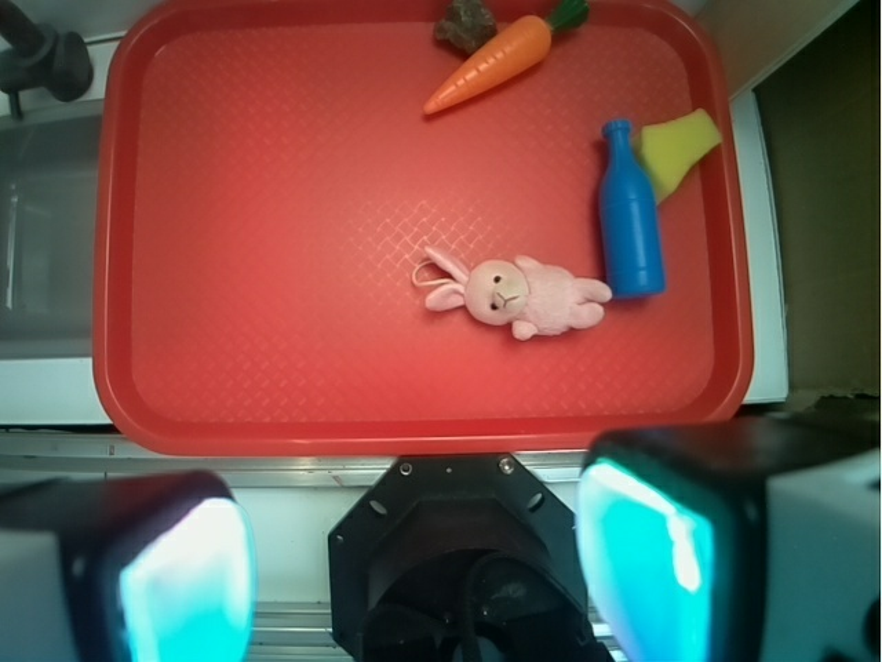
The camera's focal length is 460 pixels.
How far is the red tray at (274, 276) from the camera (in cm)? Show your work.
Physical size ~ 40.8 cm
Edges: (97, 228), (743, 228)
Size in the image = 743 - 97 = 646 px
Distance = focal length * physical size / size in the image = 460 * 40.8 / 646 = 29.1 cm
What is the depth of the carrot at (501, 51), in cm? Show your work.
Physical size ~ 2.7 cm
Edges: (493, 37), (516, 75)
Size in the image = sqrt((516 - 493)**2 + (75 - 37)**2) = 44 px
Distance = focal length * physical size / size in the image = 460 * 2.7 / 44 = 28.2 cm
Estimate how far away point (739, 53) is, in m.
0.27
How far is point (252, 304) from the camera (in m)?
0.28
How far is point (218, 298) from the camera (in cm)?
28.5
